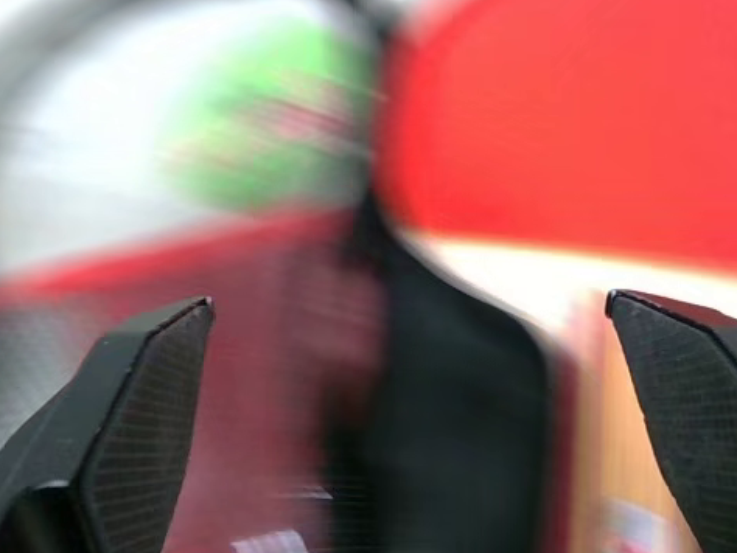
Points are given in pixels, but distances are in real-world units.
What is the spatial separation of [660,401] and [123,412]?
75 mm

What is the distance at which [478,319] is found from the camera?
178 millimetres

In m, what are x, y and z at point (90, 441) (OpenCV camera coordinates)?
(-0.029, 0.017, 0.063)

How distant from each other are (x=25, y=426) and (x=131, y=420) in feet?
0.036

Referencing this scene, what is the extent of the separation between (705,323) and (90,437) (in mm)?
76

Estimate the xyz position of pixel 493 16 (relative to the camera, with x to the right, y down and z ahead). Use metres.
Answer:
(0.049, -0.102, 0.239)

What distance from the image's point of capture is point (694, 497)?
0.083 m

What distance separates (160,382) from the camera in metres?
0.080

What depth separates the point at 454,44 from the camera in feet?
0.767

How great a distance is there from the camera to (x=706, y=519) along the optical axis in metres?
0.081

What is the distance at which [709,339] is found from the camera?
0.079 meters

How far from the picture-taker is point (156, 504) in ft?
0.255

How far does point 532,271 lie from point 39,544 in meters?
0.151

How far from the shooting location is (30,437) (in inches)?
2.51

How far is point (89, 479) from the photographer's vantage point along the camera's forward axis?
61 millimetres

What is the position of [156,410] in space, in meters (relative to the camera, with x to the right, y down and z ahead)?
(-0.027, 0.017, 0.078)
